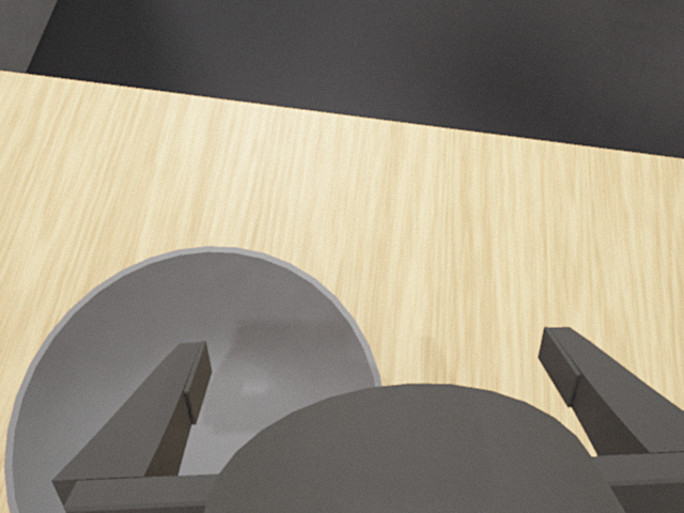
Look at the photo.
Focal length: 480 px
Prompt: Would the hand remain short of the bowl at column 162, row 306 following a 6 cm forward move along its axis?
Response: yes

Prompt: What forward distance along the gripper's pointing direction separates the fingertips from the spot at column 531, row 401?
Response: 8.4 cm or so.

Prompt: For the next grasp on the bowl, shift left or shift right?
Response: For the bowl, it's left.

